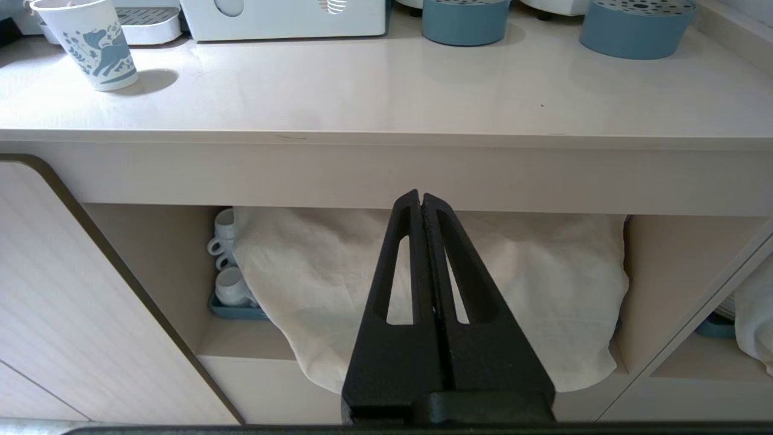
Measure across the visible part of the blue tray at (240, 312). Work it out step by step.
True size ≈ 11.0 cm
Edge pixels: (208, 301), (261, 320)
Size in pixels = √((261 - 208)² + (320 - 301)²) = 56 px
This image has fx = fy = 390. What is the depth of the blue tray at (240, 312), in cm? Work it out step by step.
Depth = focal length · true size / size in pixels = 390 · 11.0 / 56 = 76.6 cm
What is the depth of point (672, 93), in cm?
42.0
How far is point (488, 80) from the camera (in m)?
0.455
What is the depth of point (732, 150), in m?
0.368
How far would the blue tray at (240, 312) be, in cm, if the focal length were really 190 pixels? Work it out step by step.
Depth = focal length · true size / size in pixels = 190 · 11.0 / 56 = 37.3 cm
